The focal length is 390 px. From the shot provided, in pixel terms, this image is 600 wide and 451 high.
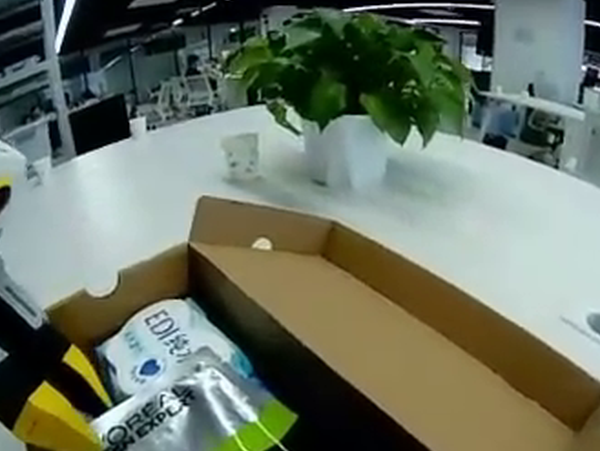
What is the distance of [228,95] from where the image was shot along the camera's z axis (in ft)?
17.79

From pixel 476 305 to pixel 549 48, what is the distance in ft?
18.35

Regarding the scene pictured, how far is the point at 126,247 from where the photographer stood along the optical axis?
0.52 metres

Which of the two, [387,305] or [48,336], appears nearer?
[48,336]

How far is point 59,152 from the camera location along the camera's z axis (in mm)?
1849

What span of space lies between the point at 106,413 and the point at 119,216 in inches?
20.73

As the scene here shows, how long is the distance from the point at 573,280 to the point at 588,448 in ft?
1.04

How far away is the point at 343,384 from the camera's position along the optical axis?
16.2cm

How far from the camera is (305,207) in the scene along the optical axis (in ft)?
1.90

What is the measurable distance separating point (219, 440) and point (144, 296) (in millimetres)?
160

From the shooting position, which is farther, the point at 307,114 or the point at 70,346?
the point at 307,114

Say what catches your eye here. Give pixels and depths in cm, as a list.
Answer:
- white pot (352, 156): 61.6 cm

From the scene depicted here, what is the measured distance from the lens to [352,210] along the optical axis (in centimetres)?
55.5

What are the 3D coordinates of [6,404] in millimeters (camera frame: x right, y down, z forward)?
(-136, 68, 123)

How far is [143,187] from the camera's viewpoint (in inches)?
30.31

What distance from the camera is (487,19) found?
4.77 metres

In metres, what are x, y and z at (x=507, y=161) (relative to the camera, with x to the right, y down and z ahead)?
(0.493, -0.182, 0.839)

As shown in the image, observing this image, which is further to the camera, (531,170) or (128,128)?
(128,128)
